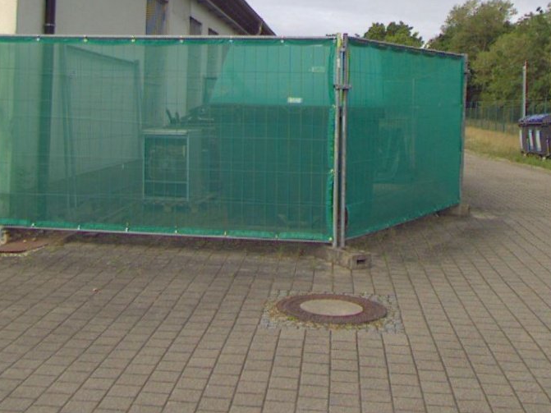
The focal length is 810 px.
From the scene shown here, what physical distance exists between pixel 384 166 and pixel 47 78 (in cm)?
346

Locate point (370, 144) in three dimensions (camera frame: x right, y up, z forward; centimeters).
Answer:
(94, 60, 806)

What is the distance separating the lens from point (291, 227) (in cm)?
881

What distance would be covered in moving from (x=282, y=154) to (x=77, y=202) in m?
2.84

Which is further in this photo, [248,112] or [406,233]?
[406,233]

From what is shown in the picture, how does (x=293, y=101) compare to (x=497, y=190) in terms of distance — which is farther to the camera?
(x=497, y=190)

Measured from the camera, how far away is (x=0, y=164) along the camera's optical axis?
7979mm

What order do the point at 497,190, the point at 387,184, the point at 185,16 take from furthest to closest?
the point at 185,16
the point at 497,190
the point at 387,184

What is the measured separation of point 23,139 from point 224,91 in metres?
2.29

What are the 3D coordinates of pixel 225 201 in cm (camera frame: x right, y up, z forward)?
(-59, 7, 928)

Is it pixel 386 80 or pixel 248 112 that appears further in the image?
pixel 386 80

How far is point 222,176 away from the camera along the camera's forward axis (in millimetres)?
8706

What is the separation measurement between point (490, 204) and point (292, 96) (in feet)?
15.4

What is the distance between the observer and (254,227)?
25.0ft

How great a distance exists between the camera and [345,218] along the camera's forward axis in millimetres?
7734

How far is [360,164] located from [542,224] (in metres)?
2.93

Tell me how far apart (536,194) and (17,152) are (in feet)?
27.0

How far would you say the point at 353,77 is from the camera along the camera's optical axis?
768cm

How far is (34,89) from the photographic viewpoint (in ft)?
28.2

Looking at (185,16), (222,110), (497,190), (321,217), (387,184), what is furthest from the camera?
(185,16)

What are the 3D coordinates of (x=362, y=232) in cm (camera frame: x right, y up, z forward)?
(90, -25, 862)

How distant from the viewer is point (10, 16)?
7.82 meters

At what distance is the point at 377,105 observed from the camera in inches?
315
